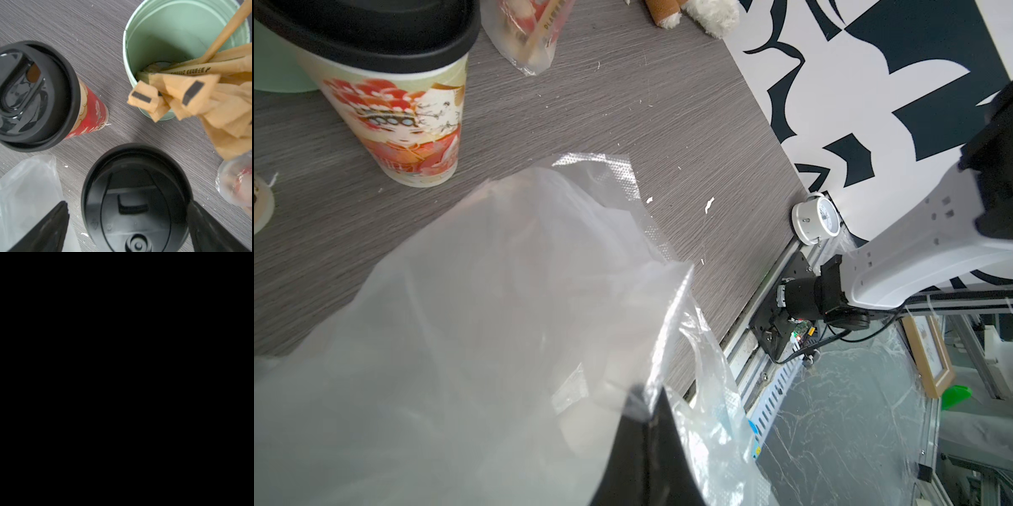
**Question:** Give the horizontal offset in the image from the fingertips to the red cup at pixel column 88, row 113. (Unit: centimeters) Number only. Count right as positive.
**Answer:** -4.7

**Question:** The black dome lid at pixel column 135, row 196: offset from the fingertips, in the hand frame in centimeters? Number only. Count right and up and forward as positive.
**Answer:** (0.3, 0.4, 0.4)

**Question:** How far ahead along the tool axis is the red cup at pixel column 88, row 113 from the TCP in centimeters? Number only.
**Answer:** 8.3

